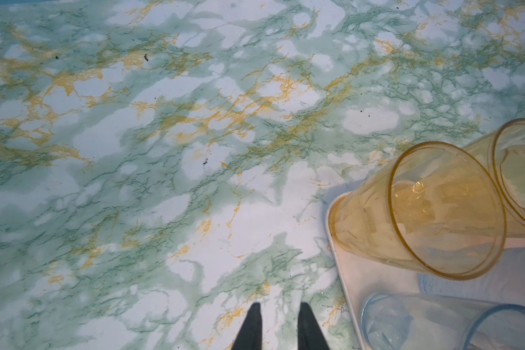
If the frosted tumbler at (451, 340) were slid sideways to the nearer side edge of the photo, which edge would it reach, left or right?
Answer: Right
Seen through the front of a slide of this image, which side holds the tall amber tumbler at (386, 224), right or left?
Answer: Right
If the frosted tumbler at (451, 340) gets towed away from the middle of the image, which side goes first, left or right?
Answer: Right
